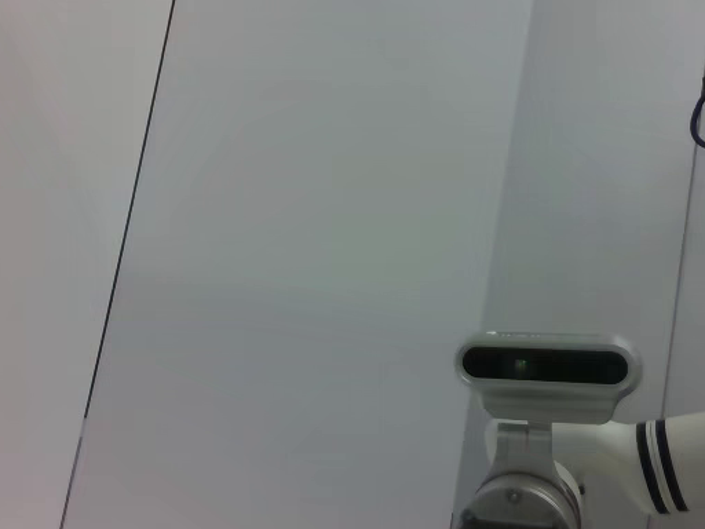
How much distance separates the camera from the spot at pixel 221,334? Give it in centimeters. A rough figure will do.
78
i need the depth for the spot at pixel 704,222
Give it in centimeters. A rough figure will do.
133
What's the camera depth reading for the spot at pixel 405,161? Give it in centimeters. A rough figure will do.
81
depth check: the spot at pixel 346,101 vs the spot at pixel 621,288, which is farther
spot at pixel 621,288
